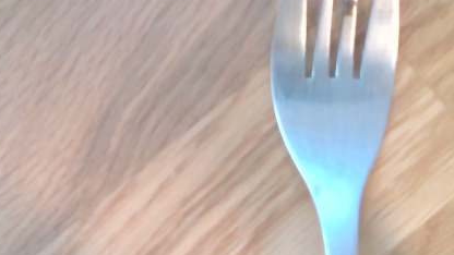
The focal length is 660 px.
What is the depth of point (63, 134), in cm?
15.1
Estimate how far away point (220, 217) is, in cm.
14.9
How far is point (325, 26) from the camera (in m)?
0.153
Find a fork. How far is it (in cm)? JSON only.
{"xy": [334, 90], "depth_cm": 14.9}
